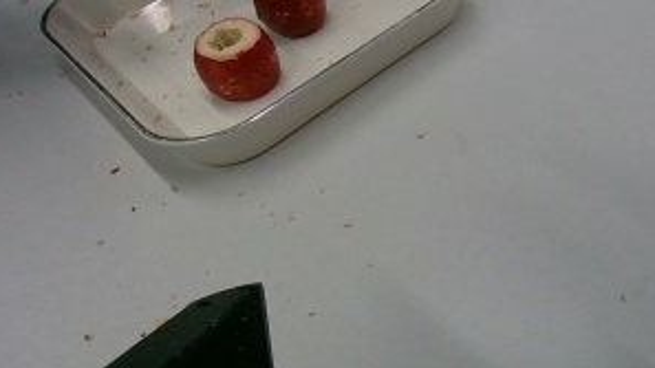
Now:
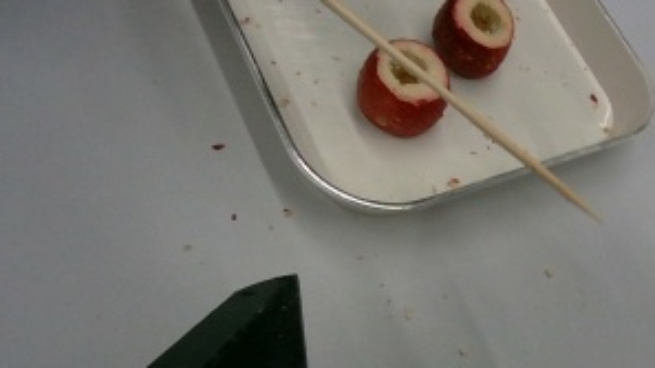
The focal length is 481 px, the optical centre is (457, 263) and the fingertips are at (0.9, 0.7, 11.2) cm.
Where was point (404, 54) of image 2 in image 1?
[218, 29]
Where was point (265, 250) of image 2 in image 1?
[162, 221]
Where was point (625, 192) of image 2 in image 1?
[484, 46]
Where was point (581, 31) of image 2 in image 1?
out of view
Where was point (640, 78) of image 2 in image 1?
out of view
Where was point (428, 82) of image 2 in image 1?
[243, 38]
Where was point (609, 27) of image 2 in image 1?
out of view
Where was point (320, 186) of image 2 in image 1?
[175, 145]
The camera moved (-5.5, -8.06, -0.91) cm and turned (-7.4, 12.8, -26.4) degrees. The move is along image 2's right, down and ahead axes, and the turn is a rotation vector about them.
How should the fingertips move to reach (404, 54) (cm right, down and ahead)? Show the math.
Same point in image 1: (218, 29)
Lens distortion: small
Corrected for the turn = (218, 29) rotated by (7.4, -12.8, 26.4) degrees = (222, -221)
Disparity in y = -221 - 54 = -275 px
Pixels from centre = -221 - 263 = -484 px
Depth = (focal length * move down - pixels from centre * move ahead) / disparity = (481 * (-8.06) - (-484) * (-0.91)) / (-275) = (-3876.86 - 440.44) / (-275) = -4317.3 / (-275) = 15.7 cm
Right of the camera = (x - centre x) * depth / focal length = (404 - 457) * 15.7 / 481 = -1.7 cm
Down from the camera = (y - centre y) * depth / focal length = (54 - 263) * 15.7 / 481 = -6.8 cm
From the fingertips = (right, down, depth) - fingertips = (-1.7, -6.8, 15.7) - (0.9, 0.7, 11.2) = (-2.6, -7.5, 4.5) cm
Is that point where the fingertips would close? no
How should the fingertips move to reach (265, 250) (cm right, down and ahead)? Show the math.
Same point in image 1: (162, 221)
Lens distortion: small
Corrected for the turn = (162, 221) rotated by (7.4, -12.8, 26.4) degrees = (55, -40)
Disparity in y = -40 - 250 = -290 px
Pixels from centre = -40 - 263 = -303 px
Depth = (focal length * move down - pixels from centre * move ahead) / disparity = (481 * (-8.06) - (-303) * (-0.91)) / (-290) = (-3876.86 - 275.73) / (-290) = -4152.59 / (-290) = 14.3 cm
Right of the camera = (x - centre x) * depth / focal length = (265 - 457) * 14.3 / 481 = -5.7 cm
Down from the camera = (y - centre y) * depth / focal length = (250 - 263) * 14.3 / 481 = -0.4 cm
From the fingertips = (right, down, depth) - fingertips = (-5.7, -0.4, 14.3) - (0.9, 0.7, 11.2) = (-6.6, -1.1, 3.1) cm
Is that point where the fingertips would close? no
